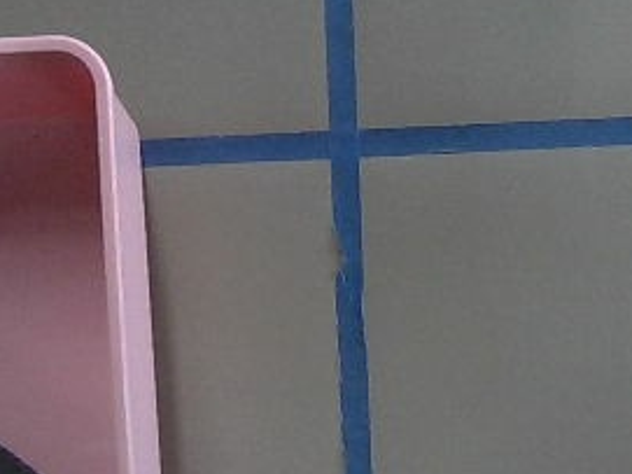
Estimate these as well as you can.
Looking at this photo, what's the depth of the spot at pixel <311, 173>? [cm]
Looks like 39 cm.
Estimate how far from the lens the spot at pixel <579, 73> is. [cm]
39 cm from the camera.
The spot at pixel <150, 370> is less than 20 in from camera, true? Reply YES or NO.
YES
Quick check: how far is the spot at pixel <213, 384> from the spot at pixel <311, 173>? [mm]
Approximately 82 mm.
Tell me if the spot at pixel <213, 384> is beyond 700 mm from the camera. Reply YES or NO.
NO
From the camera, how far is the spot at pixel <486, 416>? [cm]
Its depth is about 39 cm.
